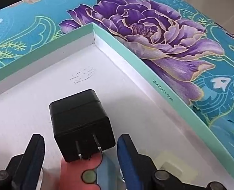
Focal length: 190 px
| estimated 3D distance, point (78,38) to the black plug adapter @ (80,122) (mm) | 130 |
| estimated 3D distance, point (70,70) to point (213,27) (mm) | 220 |
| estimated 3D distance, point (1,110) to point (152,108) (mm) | 158 |
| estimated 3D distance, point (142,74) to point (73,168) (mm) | 107 |
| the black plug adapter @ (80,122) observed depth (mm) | 117 |
